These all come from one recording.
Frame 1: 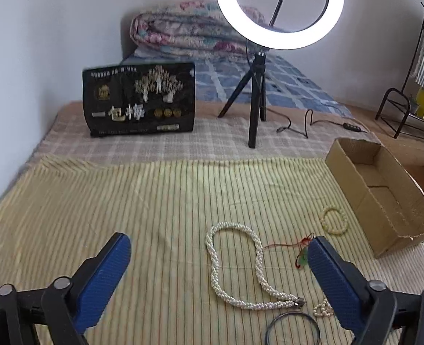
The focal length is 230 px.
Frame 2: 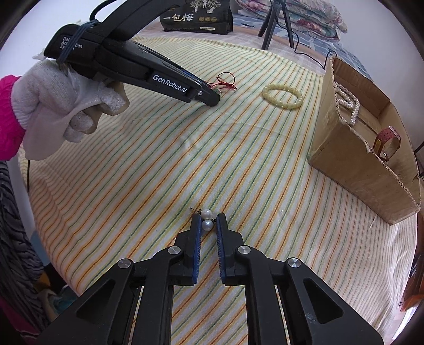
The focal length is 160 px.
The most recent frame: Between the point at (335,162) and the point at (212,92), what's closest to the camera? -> point at (335,162)
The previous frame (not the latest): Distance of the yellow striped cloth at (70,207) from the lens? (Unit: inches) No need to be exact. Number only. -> 12
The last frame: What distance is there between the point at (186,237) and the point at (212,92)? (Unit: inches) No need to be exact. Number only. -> 6
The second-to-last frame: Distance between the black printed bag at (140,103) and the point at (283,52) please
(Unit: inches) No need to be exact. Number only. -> 60
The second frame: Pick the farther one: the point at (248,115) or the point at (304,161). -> point at (248,115)
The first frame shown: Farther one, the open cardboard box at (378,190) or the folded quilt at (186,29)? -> folded quilt
